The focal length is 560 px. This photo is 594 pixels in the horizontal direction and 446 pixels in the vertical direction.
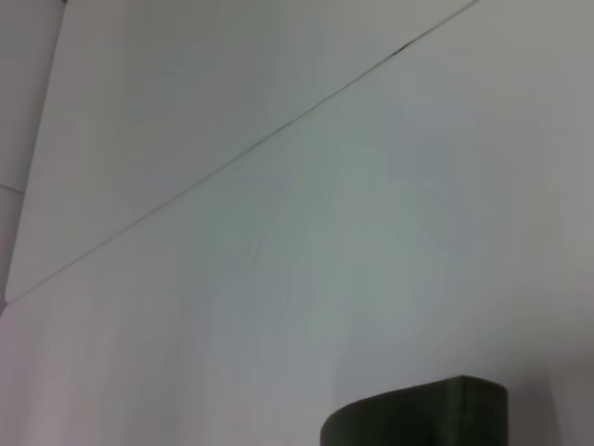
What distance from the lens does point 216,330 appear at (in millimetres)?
408

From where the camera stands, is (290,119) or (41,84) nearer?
(290,119)

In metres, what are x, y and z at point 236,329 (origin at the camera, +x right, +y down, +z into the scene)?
(-0.046, 0.073, 0.391)

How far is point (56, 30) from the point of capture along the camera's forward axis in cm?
103.7

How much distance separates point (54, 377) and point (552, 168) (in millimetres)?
545

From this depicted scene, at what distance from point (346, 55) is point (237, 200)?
0.137 m

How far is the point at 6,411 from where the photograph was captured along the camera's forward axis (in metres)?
0.685

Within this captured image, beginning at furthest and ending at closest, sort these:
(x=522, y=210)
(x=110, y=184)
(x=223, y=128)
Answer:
(x=110, y=184)
(x=223, y=128)
(x=522, y=210)

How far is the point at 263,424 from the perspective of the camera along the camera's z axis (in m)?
0.341

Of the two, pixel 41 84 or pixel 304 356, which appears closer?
pixel 304 356

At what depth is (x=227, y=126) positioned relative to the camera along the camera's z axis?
491 mm

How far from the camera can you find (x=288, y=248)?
14.83 inches

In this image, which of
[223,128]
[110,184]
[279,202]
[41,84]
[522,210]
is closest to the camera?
[522,210]

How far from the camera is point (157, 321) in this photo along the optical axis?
1.561 ft

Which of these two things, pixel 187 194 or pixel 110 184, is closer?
pixel 187 194

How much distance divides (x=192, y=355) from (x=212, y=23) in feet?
1.120

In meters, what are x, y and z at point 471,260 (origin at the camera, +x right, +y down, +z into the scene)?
(0.081, 0.018, 0.273)

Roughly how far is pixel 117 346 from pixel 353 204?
29.0cm

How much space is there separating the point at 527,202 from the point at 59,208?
0.658 m

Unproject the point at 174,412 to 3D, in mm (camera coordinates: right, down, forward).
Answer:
(-94, 137, 415)

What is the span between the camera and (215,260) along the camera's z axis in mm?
438

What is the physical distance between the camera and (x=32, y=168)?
91.6 cm

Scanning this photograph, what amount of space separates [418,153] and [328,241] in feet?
0.254
